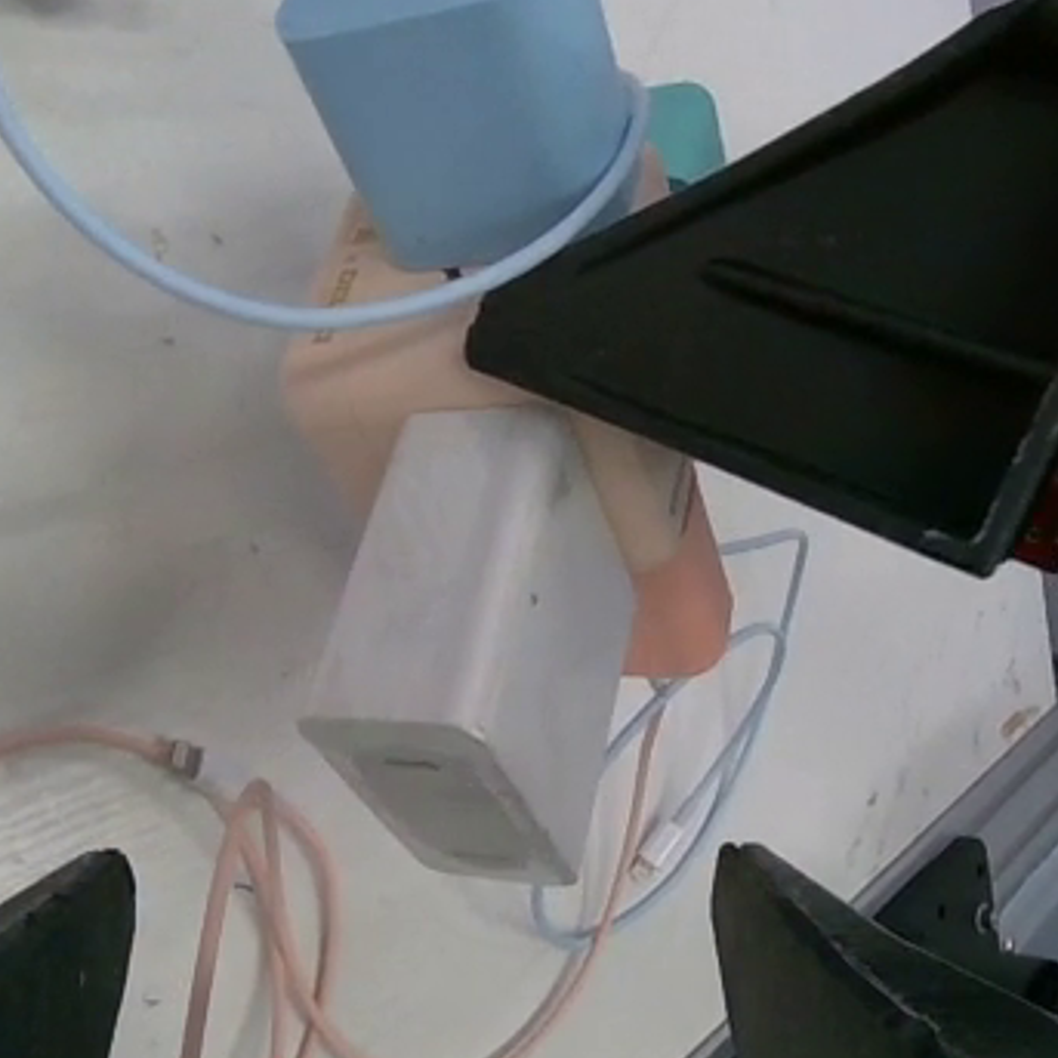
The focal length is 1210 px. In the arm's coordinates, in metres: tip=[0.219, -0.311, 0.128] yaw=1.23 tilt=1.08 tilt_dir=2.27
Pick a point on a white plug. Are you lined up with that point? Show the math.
White plug: pixel (479, 664)
Spot straight below the gripper: (14, 802)
Offset right in the picture ≈ 0.011 m
Offset up in the picture ≈ 0.025 m
Picture right, in the arm's axes = (cos(yaw), sin(yaw)) = (cos(1.23), sin(1.23)) = (0.334, 0.942)
Picture up, in the arm's axes = (-sin(yaw), cos(yaw)) = (-0.942, 0.334)
Move = offset right · picture right + offset up · picture up = 0.011 · (0.334, 0.942) + 0.025 · (-0.942, 0.334) = (-0.020, 0.019) m
Goal = tip + move = (0.219, -0.311) + (-0.020, 0.019) = (0.199, -0.292) m
Distance to move = √((-0.020)² + 0.019²) = 0.028 m
Lined up (within 0.02 m)? 0.028 ≥ 0.02, so no
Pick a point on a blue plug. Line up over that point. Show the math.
Blue plug: pixel (448, 90)
Spot straight below the gripper: (14, 802)
Offset right in the picture ≈ 0.009 m
Offset up in the picture ≈ 0.103 m
Picture right, in the arm's axes = (cos(yaw), sin(yaw)) = (cos(1.23), sin(1.23)) = (0.334, 0.942)
Picture up, in the arm's axes = (-sin(yaw), cos(yaw)) = (-0.942, 0.334)
Move = offset right · picture right + offset up · picture up = 0.009 · (0.334, 0.942) + 0.103 · (-0.942, 0.334) = (-0.094, 0.043) m
Goal = tip + move = (0.219, -0.311) + (-0.094, 0.043) = (0.125, -0.268) m
Distance to move = √((-0.094)² + 0.043²) = 0.103 m
Already lined up (within 0.02 m)? 0.103 ≥ 0.02, so no
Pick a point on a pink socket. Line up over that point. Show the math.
Pink socket: pixel (384, 325)
Spot straight below the gripper: (14, 802)
Offset right in the picture ≈ 0.016 m
Offset up in the picture ≈ 0.078 m
Picture right, in the arm's axes = (cos(yaw), sin(yaw)) = (cos(1.23), sin(1.23)) = (0.334, 0.942)
Picture up, in the arm's axes = (-sin(yaw), cos(yaw)) = (-0.942, 0.334)
Move = offset right · picture right + offset up · picture up = 0.016 · (0.334, 0.942) + 0.078 · (-0.942, 0.334) = (-0.068, 0.041) m
Goal = tip + move = (0.219, -0.311) + (-0.068, 0.041) = (0.151, -0.270) m
Distance to move = √((-0.068)² + 0.041²) = 0.079 m
Already lined up (within 0.02 m)? 0.079 ≥ 0.02, so no
